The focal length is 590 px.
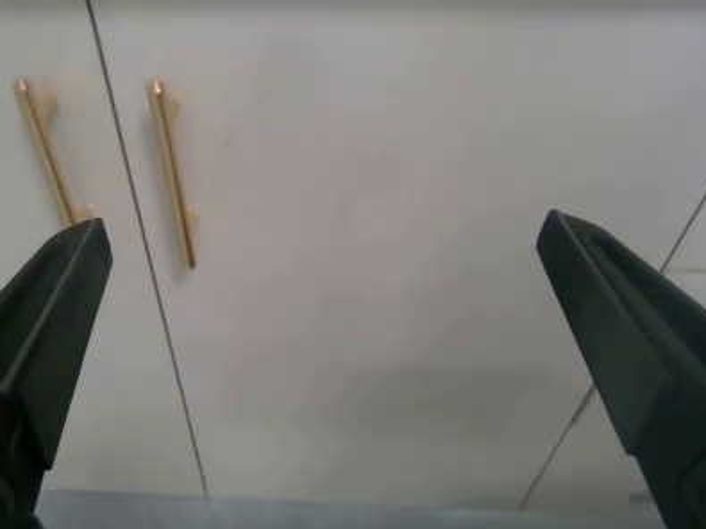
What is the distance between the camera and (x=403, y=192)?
418mm

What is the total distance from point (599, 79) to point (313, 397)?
1.300 ft

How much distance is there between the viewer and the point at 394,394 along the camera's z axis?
1.990 feet

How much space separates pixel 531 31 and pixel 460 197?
0.122 meters

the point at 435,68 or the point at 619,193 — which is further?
the point at 619,193

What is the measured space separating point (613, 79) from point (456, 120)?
0.092m

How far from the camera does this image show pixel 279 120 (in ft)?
1.217

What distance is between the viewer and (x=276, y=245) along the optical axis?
451mm

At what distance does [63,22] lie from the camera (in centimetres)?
31.6

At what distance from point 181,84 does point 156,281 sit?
0.617 feet

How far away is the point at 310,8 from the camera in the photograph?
32.0 centimetres

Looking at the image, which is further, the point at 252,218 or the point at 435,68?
the point at 252,218

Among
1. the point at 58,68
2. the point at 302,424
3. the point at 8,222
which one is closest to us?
the point at 58,68

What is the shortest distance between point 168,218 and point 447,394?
0.338m

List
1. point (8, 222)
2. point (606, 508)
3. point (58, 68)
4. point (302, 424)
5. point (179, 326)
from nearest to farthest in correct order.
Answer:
point (58, 68)
point (8, 222)
point (179, 326)
point (302, 424)
point (606, 508)

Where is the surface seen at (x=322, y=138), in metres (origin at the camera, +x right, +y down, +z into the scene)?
(-0.021, -0.083, 0.383)

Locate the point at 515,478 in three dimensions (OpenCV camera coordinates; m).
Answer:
(0.197, 0.263, 0.744)

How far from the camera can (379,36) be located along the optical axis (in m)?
0.335

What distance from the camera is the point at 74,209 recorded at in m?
0.415

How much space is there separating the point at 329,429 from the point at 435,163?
369 millimetres

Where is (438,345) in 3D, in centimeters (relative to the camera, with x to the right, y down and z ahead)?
(7.6, 7.5, 54.8)

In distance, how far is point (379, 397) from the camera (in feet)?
1.998

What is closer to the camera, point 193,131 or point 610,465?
point 193,131
